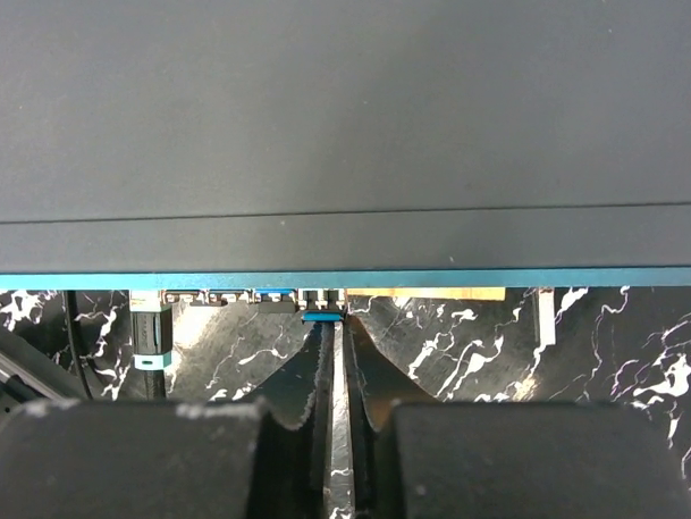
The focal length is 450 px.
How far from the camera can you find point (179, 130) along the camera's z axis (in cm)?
12.5

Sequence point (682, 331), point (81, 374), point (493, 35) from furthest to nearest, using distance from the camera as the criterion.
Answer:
point (81, 374) → point (682, 331) → point (493, 35)

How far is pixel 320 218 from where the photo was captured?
122 millimetres

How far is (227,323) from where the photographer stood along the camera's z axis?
1.486ft

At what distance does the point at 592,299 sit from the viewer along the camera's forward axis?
0.42 meters

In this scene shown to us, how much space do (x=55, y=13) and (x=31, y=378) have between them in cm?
47.6

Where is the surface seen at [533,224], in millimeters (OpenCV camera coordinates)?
(49, -9, 116)

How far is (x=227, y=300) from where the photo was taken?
0.448 feet

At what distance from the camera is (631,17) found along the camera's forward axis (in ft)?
0.36

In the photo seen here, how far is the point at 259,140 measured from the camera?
0.403ft

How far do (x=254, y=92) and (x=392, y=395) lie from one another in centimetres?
8.9

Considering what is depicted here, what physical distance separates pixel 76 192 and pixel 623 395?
48.1cm

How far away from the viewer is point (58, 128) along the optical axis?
12.9 centimetres

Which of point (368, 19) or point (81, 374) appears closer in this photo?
point (368, 19)

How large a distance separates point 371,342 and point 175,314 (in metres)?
0.39

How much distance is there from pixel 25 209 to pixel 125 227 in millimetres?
32

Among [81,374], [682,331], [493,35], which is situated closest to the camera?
[493,35]

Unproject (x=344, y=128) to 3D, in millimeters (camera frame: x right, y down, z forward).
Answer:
(0, -35, 120)

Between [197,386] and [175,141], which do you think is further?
[197,386]

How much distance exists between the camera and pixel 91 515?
29 millimetres

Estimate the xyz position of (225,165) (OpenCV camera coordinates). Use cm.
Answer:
(-3.4, -2.6, 12.4)

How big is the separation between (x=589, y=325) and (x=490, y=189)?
374 millimetres

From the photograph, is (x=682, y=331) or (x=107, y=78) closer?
(x=107, y=78)
